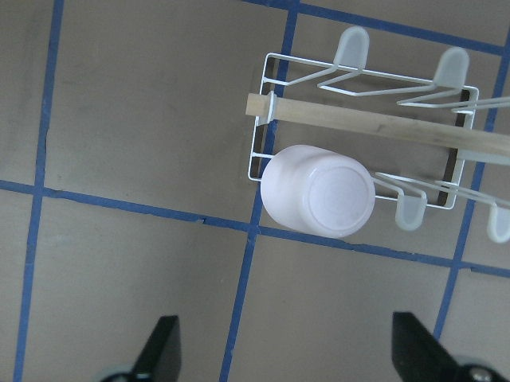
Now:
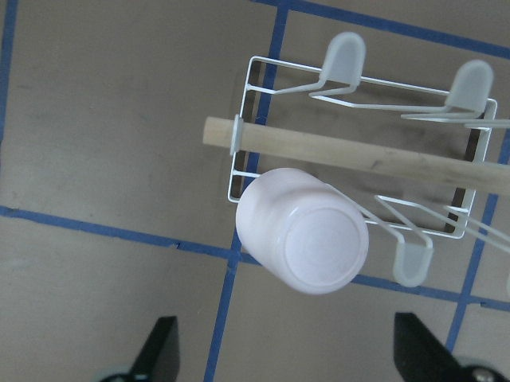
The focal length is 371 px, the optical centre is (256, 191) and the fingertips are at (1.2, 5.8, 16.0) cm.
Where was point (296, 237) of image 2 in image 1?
[317, 191]
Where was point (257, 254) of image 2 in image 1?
[283, 212]
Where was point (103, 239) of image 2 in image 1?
[138, 216]
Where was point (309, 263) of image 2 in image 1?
[328, 211]
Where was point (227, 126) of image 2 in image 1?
[265, 99]
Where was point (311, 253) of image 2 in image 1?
[329, 203]
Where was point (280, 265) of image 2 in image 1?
[306, 214]
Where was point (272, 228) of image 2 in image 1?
[296, 187]
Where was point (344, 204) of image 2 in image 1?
[355, 164]
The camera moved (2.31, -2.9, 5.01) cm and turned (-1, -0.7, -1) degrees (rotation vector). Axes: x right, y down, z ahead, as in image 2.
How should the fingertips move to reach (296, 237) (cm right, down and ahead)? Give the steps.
In image 1: (317, 191)
Lens distortion: small
With the camera's turn undone = (317, 191) rotated by (1, 0.7, 1) degrees = (322, 186)
Shift in y = 186 - 237 = -51 px
Pixels from centre = 186 - 191 = -5 px
Depth = (focal length × move down - pixels from centre × move ahead) / shift = (371 × (-2.9) - (-5) × 5.01) / (-51) = (-1075.9 - (-25.05)) / (-51) = -1050.85 / (-51) = 20.6 cm
Right of the camera = (x - centre x) × depth / focal length = (296 - 256) × 20.6 / 371 = 2.2 cm
Down from the camera = (y - centre y) × depth / focal length = (237 - 191) × 20.6 / 371 = 2.6 cm
From the fingertips = (right, down, depth) - fingertips = (2.2, 2.6, 20.6) - (1.2, 5.8, 16.0) = (1.0, -3.2, 4.6) cm
Would the fingertips close on that exact spot? no
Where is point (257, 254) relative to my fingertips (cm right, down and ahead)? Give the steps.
In image 1: (283, 212)
Lens distortion: small
With the camera's turn undone = (283, 212) rotated by (1, 0.7, 1) degrees = (287, 206)
Shift in y = 206 - 254 = -48 px
Pixels from centre = 206 - 191 = 15 px
Depth = (focal length × move down - pixels from centre × move ahead) / shift = (371 × (-2.9) - 15 × 5.01) / (-48) = (-1075.9 - 75.15) / (-48) = -1151.05 / (-48) = 24.0 cm
Right of the camera = (x - centre x) × depth / focal length = (257 - 256) × 24.0 / 371 = 0.1 cm
Down from the camera = (y - centre y) × depth / focal length = (254 - 191) × 24.0 / 371 = 4.1 cm
From the fingertips = (right, down, depth) - fingertips = (0.1, 4.1, 24.0) - (1.2, 5.8, 16.0) = (-1.1, -1.7, 8.0) cm
Would the fingertips close on that exact spot? no
